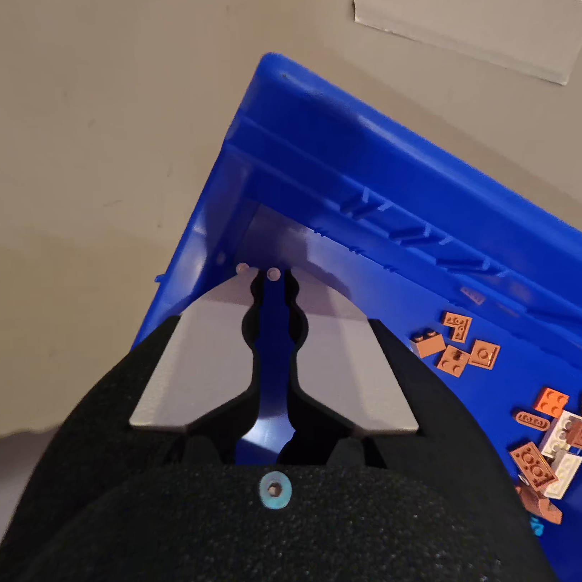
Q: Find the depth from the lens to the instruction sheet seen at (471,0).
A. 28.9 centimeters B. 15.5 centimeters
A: B
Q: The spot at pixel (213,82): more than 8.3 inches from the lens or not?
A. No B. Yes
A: A
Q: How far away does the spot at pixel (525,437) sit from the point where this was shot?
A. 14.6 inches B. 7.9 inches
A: B
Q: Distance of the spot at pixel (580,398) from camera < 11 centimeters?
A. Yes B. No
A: B
